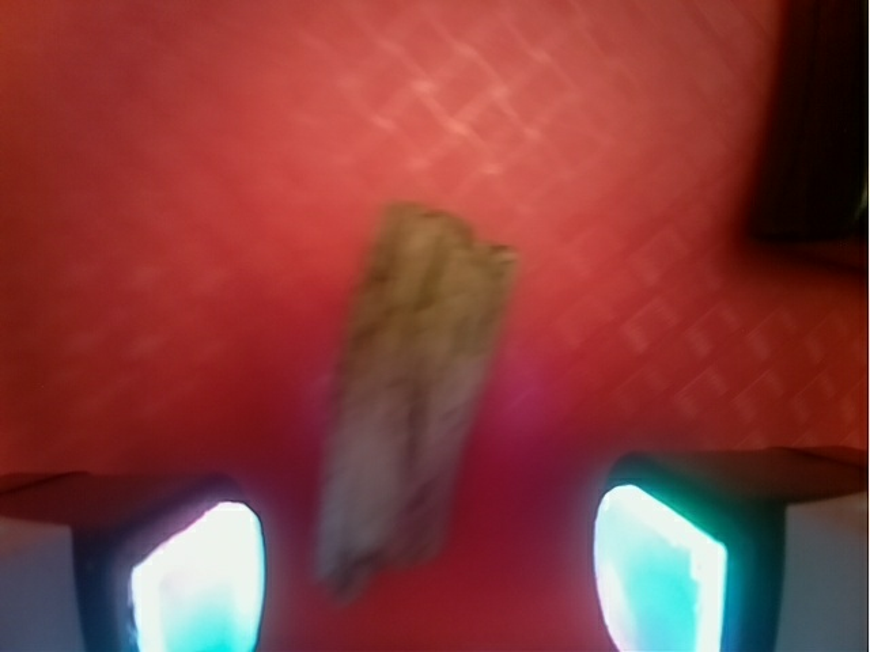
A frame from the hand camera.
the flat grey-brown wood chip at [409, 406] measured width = 2.3 centimetres.
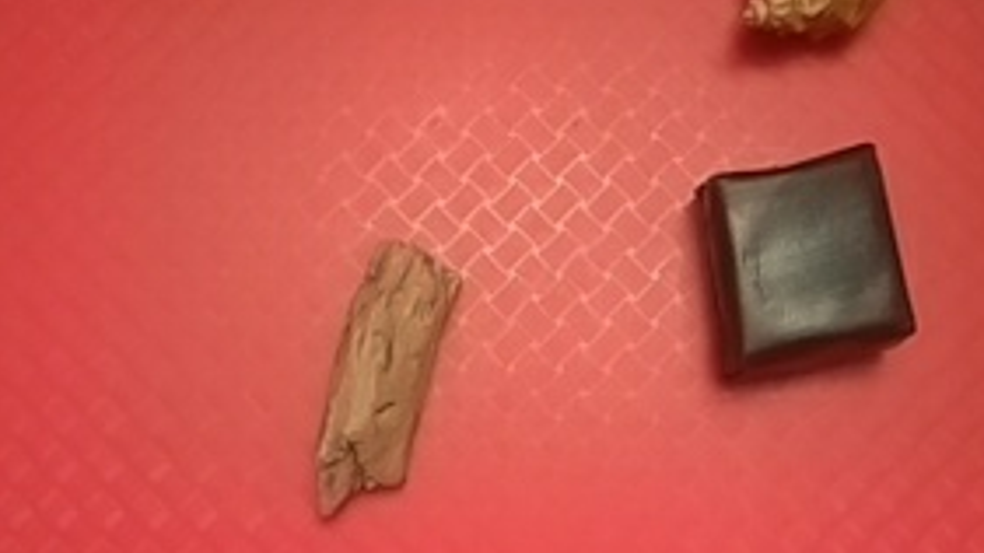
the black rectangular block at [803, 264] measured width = 4.2 centimetres.
